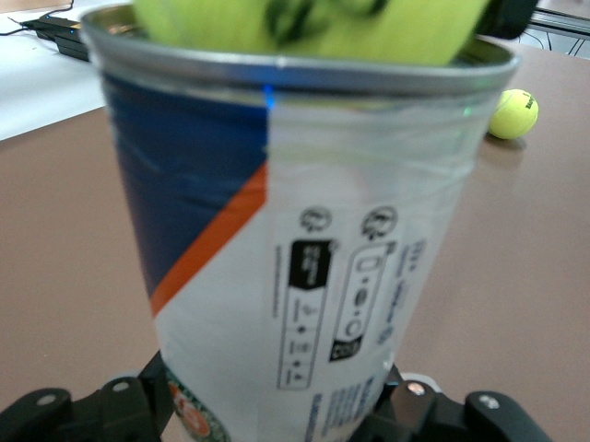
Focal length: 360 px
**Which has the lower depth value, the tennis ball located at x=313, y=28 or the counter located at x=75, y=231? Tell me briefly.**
Closer: the tennis ball

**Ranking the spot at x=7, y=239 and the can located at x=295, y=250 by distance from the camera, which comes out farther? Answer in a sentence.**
It would be the spot at x=7, y=239.

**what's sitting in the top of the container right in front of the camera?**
a yellow-green tennis ball

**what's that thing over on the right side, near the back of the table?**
a tennis ball

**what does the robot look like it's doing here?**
It seems to be gripping or handling a container with a tennis ball at its top.

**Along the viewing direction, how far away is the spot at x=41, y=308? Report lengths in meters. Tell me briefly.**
About 0.249 m.

